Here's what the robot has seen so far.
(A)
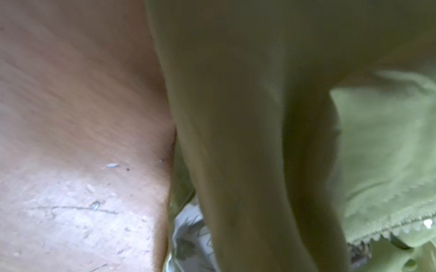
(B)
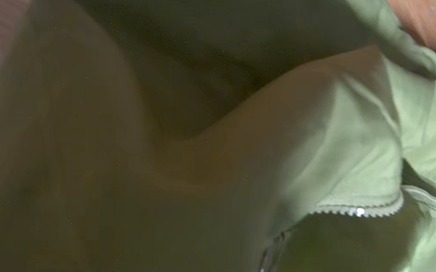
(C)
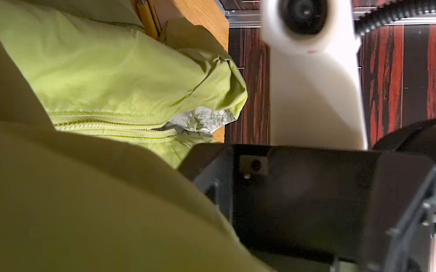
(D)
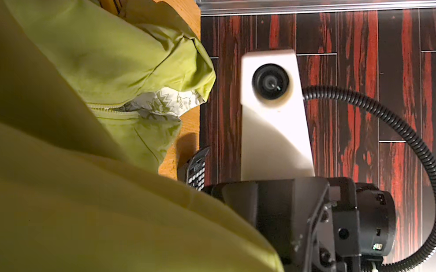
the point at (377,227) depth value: 219 mm.
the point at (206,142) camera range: 871 mm.
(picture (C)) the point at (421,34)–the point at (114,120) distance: 795 mm.
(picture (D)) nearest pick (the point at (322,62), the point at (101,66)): The point at (101,66).
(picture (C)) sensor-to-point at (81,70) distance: 303 mm.
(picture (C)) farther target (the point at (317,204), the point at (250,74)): The point at (250,74).
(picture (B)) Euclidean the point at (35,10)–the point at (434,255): 357 mm.
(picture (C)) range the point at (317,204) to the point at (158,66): 268 mm.
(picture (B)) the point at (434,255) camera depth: 264 mm.
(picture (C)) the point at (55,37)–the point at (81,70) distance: 33 mm.
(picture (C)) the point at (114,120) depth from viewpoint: 353 mm.
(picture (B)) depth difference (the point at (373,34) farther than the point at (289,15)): 25 mm.
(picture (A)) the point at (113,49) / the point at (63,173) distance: 56 mm.
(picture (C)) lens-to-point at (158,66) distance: 354 mm.
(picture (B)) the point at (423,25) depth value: 244 mm.
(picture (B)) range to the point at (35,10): 131 mm.
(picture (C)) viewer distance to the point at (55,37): 277 mm.
